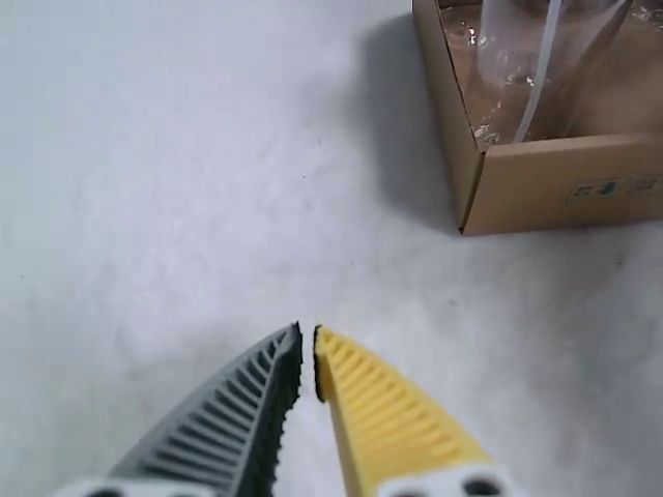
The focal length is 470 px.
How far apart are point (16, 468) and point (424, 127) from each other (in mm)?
228

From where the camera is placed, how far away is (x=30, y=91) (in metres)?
0.287

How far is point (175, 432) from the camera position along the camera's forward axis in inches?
3.53

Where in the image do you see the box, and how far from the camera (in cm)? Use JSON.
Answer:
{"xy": [549, 186], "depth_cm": 17.2}

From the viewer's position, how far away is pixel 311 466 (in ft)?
0.544

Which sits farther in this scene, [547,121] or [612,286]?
[547,121]

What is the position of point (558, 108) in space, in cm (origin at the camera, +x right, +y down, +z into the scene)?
(11.0, -7.0, 22.9)

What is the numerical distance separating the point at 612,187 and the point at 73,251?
234 millimetres

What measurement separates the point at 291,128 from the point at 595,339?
170 millimetres

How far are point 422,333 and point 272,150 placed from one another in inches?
4.76

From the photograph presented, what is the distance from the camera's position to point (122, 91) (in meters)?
0.276

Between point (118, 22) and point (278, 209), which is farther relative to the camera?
point (118, 22)

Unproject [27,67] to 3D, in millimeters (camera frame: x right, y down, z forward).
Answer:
(-195, -117, 298)

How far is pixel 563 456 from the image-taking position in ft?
0.518

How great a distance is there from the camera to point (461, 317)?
18.5 centimetres

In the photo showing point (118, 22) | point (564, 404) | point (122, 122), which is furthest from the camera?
point (118, 22)

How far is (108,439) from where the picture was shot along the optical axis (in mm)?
179

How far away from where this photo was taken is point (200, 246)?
216 mm
